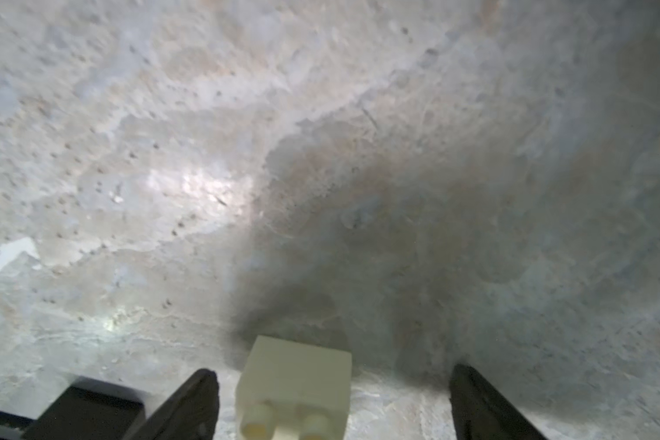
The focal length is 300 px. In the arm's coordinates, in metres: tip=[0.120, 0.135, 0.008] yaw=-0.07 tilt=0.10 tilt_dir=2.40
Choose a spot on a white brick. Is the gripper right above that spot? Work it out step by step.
White brick: at (294, 406)
Where the gripper would land: (331, 383)
Error right in the picture ≈ -0.009 m
Error up in the picture ≈ 0.008 m, after correcting for the viewing angle (in raw pixels, the point is below the landing spot)
Picture right, in the arm's axes = (cos(yaw), sin(yaw)) = (cos(-0.07), sin(-0.07)) = (0.998, -0.070)
Picture up, in the arm's axes = (-sin(yaw), cos(yaw)) = (0.070, 0.998)
Move = error right × picture right + error up × picture up = -0.009 × (0.998, -0.070) + 0.008 × (0.070, 0.998) = (-0.008, 0.009) m
Goal = tip + move = (0.120, 0.135) + (-0.008, 0.009) = (0.112, 0.144) m
Length of the move = √((-0.008)² + 0.009²) = 0.012 m
Lined up (within 0.02 m)? 0.012 < 0.02, so yes
